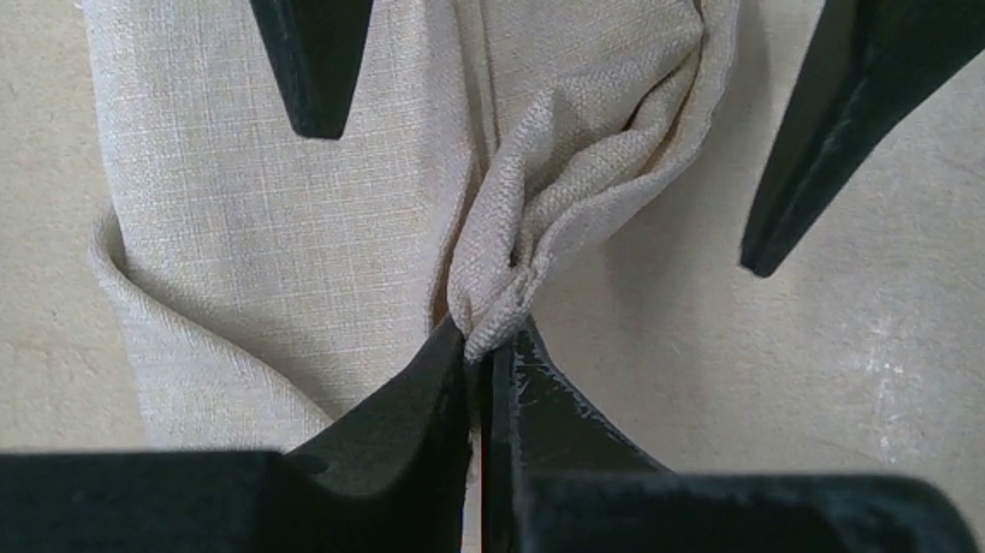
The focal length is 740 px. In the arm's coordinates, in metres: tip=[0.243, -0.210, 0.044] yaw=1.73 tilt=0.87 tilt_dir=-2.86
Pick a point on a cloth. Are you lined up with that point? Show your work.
Cloth: pixel (289, 249)
Where the gripper would land if lowered straight down: (517, 304)
Gap right in the picture ≈ -0.056 m
Gap up in the picture ≈ 0.013 m
Picture right, in the arm's axes = (cos(yaw), sin(yaw)) = (cos(1.73), sin(1.73)) = (-0.159, 0.987)
Picture up, in the arm's axes = (-sin(yaw), cos(yaw)) = (-0.987, -0.159)
Move = gap right × picture right + gap up × picture up = -0.056 × (-0.159, 0.987) + 0.013 × (-0.987, -0.159) = (-0.004, -0.057) m
Goal = tip + move = (0.243, -0.210) + (-0.004, -0.057) = (0.239, -0.267) m
Length of the move = √((-0.004)² + (-0.057)²) = 0.057 m
Lined up (within 0.02 m)? 0.057 ≥ 0.02, so no
